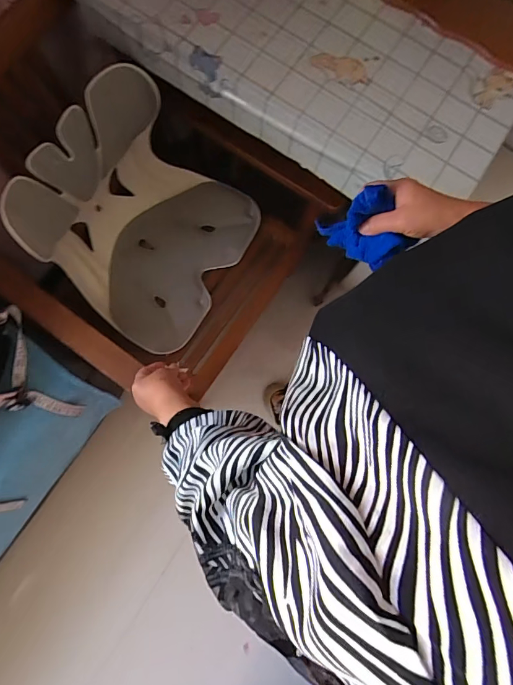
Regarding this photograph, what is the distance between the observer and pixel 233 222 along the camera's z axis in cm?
104.9

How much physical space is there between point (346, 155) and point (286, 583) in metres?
0.652

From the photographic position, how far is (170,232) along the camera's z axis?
1.049 metres

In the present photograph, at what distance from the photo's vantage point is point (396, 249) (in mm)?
453

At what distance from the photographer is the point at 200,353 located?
39.21 inches

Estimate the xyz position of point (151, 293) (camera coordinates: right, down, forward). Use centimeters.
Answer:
(-26.6, -12.5, 101.7)

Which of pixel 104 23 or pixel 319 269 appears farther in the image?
pixel 319 269

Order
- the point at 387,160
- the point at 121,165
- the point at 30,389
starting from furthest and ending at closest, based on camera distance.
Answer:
1. the point at 121,165
2. the point at 30,389
3. the point at 387,160

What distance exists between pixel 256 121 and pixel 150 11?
0.261 meters

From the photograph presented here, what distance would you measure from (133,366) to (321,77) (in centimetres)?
63.1

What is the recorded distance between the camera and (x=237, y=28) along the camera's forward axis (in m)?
0.679

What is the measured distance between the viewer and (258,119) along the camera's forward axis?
2.276 ft

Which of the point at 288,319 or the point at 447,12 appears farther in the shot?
the point at 288,319

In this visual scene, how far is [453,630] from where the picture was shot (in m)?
0.122

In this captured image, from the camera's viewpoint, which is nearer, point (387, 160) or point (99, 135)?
point (387, 160)

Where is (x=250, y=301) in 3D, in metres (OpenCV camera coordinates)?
(-0.015, -0.107, 1.048)

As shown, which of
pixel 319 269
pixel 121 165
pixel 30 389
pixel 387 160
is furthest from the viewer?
pixel 319 269

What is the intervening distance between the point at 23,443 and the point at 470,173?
974 mm

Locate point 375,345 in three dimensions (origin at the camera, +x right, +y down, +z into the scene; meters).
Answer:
(0.068, 0.001, 0.234)

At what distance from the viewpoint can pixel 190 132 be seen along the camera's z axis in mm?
937

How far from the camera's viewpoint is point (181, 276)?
103.2 cm

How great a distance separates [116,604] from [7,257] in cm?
128.7

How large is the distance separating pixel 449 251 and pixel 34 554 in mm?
1612
